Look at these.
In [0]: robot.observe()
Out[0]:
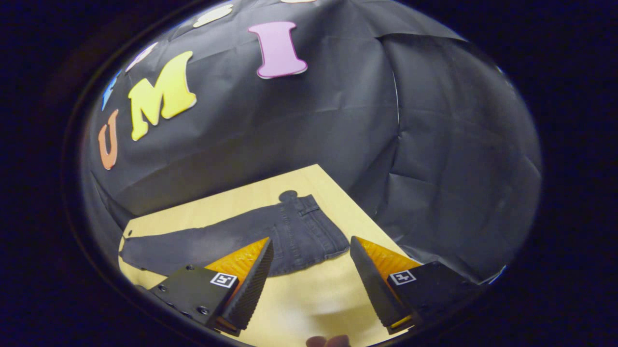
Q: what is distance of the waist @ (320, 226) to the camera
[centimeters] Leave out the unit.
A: 26.8
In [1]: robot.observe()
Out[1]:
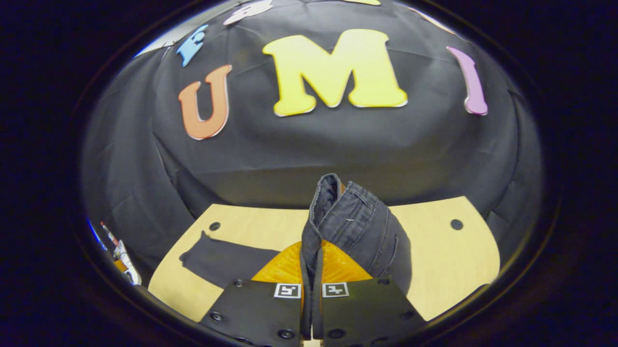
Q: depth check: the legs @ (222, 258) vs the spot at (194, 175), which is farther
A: spot at (194, 175)
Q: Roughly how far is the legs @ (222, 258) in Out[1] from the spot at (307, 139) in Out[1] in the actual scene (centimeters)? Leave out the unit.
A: 45.5
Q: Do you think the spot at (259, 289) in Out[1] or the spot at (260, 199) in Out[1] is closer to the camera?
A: spot at (259, 289) in Out[1]
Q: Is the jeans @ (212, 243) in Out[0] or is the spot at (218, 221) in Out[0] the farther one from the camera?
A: spot at (218, 221) in Out[0]
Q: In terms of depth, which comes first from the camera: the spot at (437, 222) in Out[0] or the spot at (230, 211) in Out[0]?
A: spot at (230, 211) in Out[0]
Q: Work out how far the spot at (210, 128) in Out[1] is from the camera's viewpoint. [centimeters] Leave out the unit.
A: 42.9
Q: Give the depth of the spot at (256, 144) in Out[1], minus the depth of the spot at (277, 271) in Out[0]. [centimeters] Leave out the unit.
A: 24.9
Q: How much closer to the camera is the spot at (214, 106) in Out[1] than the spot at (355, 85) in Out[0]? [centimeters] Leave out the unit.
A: 8.2
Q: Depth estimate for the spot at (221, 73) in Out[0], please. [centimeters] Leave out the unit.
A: 31.4
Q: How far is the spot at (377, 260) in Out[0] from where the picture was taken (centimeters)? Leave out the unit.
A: 9.2
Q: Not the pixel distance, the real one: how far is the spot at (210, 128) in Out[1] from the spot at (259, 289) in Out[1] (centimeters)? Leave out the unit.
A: 55.1
